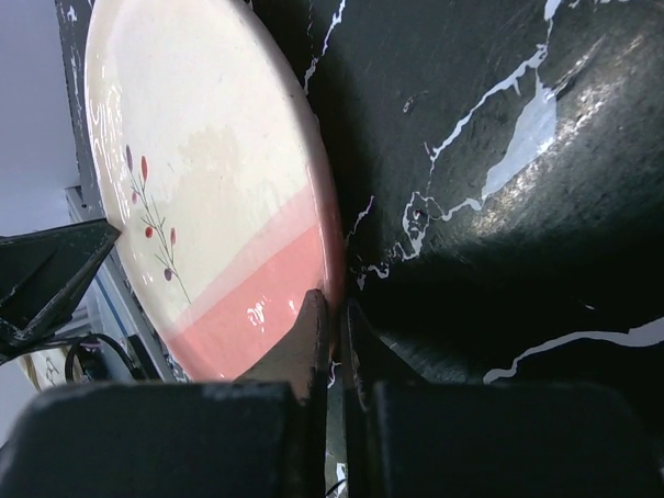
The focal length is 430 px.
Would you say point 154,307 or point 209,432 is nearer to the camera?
point 209,432

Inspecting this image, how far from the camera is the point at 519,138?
89 millimetres

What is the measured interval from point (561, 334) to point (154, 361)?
429 mm

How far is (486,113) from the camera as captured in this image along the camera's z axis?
92mm

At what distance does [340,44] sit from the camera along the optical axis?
11.9 centimetres

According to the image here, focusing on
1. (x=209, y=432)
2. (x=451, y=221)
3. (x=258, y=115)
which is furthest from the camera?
(x=258, y=115)

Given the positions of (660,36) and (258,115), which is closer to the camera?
(660,36)

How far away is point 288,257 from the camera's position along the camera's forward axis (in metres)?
0.157

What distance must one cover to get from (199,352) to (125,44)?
0.168 meters

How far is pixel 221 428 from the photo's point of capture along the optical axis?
0.032m

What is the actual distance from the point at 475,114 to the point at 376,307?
2.77 inches

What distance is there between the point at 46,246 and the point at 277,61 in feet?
0.729

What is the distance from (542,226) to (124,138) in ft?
0.768

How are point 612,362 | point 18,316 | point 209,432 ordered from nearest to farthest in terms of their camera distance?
point 209,432, point 612,362, point 18,316

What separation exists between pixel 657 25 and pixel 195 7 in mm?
143

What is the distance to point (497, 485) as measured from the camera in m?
0.029

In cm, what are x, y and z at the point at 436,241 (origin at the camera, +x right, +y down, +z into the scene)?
(2.8, -0.2, 11.4)

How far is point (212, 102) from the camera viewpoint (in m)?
0.166

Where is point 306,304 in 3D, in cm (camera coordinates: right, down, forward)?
(-0.7, 1.6, 12.8)

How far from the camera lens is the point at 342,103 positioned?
0.125 metres

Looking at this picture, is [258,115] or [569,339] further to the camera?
[258,115]

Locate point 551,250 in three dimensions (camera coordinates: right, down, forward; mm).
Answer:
(47, 0, 90)

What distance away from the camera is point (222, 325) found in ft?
0.723
